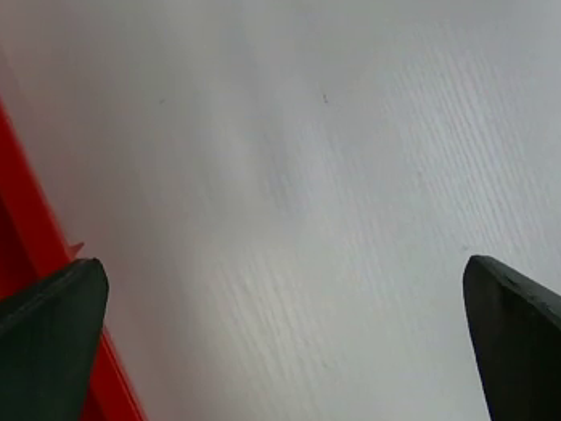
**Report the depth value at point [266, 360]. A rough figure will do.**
14 inches

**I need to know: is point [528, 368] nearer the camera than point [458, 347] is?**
yes

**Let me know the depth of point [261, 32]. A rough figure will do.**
13 inches

